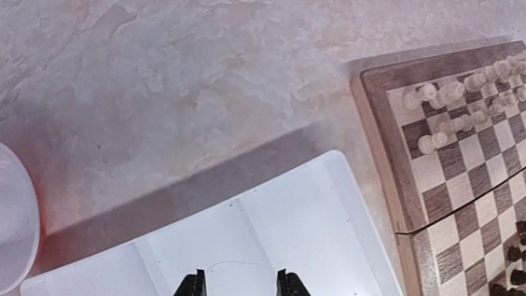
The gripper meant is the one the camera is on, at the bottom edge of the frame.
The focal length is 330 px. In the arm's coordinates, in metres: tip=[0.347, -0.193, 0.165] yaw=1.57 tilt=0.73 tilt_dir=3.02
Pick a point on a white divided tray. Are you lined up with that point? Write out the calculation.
White divided tray: at (303, 223)
Where the gripper would land if it went straight down: (218, 243)
Error right in the image ≈ 0.069 m
Error up in the image ≈ 0.013 m
Image right, in the arm's axes = (cos(yaw), sin(yaw)) = (cos(1.57), sin(1.57)) = (0.001, 1.000)
Image up, in the arm's axes = (-sin(yaw), cos(yaw)) = (-1.000, 0.001)
Move = error right × image right + error up × image up = 0.069 × (0.001, 1.000) + 0.013 × (-1.000, 0.001) = (-0.013, 0.069) m
Target = tip + move = (0.347, -0.193) + (-0.013, 0.069) = (0.334, -0.124) m
Distance to move = √((-0.013)² + 0.069²) = 0.070 m
Lined up (within 0.02 m)? 0.070 ≥ 0.02, so no
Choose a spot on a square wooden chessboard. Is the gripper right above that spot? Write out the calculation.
Square wooden chessboard: at (458, 198)
Where the gripper would land if it went straight down: (218, 243)
Error right in the image ≈ 0.214 m
Error up in the image ≈ 0.020 m
Image right, in the arm's axes = (cos(yaw), sin(yaw)) = (cos(1.57), sin(1.57)) = (0.001, 1.000)
Image up, in the arm's axes = (-sin(yaw), cos(yaw)) = (-1.000, 0.001)
Move = error right × image right + error up × image up = 0.214 × (0.001, 1.000) + 0.020 × (-1.000, 0.001) = (-0.020, 0.214) m
Target = tip + move = (0.347, -0.193) + (-0.020, 0.214) = (0.327, 0.021) m
Distance to move = √((-0.020)² + 0.214²) = 0.215 m
Lined up (within 0.02 m)? 0.215 ≥ 0.02, so no
